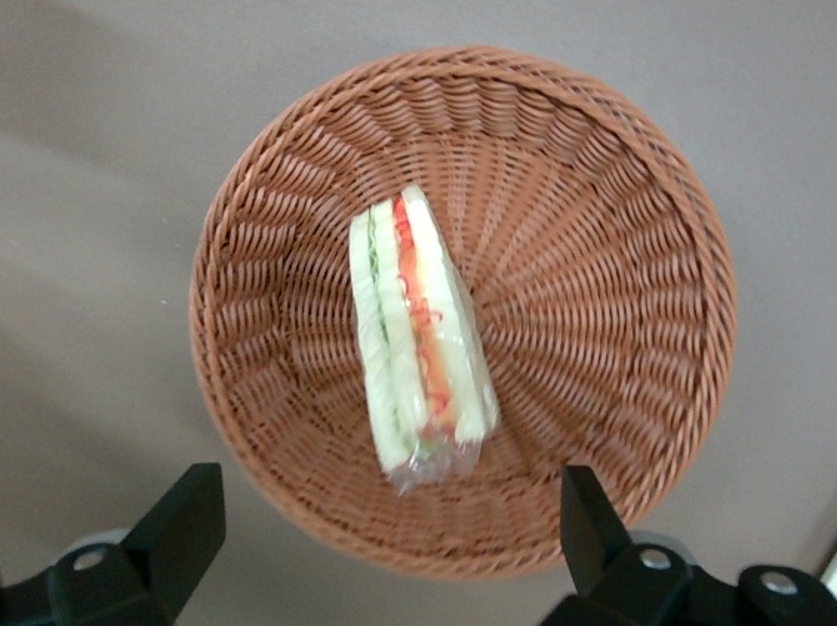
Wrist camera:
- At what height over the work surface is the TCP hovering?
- I'd estimate 8 in.
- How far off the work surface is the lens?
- It's 14 in up.
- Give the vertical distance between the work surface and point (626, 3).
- Its height is 0 in.
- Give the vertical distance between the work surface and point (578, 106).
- Its height is 2 in.
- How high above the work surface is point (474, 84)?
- Its height is 2 in.
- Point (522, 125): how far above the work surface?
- It's 1 in up.
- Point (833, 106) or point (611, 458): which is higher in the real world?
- Point (611, 458) is higher.
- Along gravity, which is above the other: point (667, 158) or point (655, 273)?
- Point (667, 158) is higher.
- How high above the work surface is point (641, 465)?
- Its height is 2 in.
